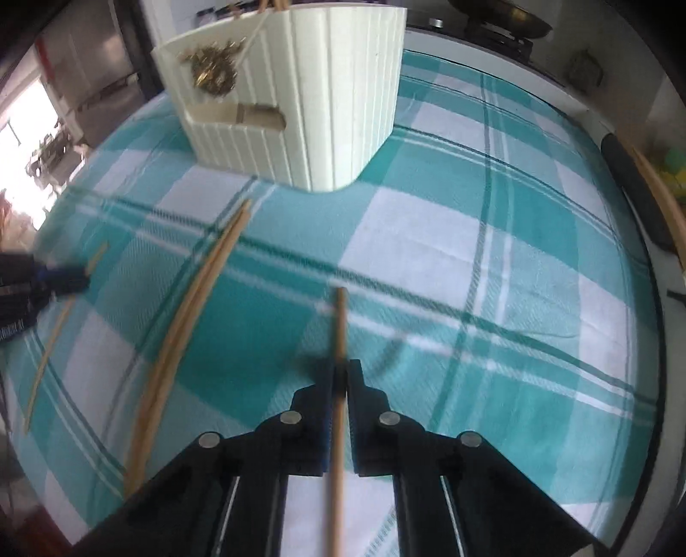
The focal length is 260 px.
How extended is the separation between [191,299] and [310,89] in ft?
0.432

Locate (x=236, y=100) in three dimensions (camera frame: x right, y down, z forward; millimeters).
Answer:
(-60, -116, 116)

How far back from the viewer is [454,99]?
24.8cm

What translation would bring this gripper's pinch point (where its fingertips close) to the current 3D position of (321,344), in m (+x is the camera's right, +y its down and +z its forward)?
(-0.009, -0.012, 0.002)

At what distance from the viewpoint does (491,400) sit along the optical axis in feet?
0.379

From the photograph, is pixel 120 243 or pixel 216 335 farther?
pixel 120 243

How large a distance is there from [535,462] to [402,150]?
24.7 cm

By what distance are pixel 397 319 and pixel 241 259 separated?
9.8cm

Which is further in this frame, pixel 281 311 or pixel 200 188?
pixel 200 188

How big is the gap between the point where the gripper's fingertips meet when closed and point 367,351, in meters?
0.016

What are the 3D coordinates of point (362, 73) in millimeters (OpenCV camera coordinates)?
(13, -120, 104)

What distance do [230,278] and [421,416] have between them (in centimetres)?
13.0

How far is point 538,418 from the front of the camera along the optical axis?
0.108 meters

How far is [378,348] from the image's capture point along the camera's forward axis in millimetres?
130

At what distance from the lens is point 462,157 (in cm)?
19.2

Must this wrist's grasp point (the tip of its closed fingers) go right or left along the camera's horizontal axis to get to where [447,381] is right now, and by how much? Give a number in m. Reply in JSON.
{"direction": "right", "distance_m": 0.055}

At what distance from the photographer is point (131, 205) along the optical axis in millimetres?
182

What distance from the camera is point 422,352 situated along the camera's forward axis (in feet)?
0.421

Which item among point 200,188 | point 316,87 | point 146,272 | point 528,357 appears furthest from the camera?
point 200,188

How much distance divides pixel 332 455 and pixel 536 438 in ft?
0.384

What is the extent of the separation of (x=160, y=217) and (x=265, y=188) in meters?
0.092

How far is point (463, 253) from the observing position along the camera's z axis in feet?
0.498

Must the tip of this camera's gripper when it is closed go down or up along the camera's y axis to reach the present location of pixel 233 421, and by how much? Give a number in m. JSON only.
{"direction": "down", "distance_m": 0.027}

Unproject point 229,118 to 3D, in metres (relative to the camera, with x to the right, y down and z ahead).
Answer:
(-0.072, -0.117, 0.134)

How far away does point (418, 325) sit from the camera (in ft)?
0.440

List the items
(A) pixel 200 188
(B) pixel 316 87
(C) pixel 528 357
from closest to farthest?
(B) pixel 316 87 < (C) pixel 528 357 < (A) pixel 200 188

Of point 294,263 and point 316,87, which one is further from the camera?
point 294,263
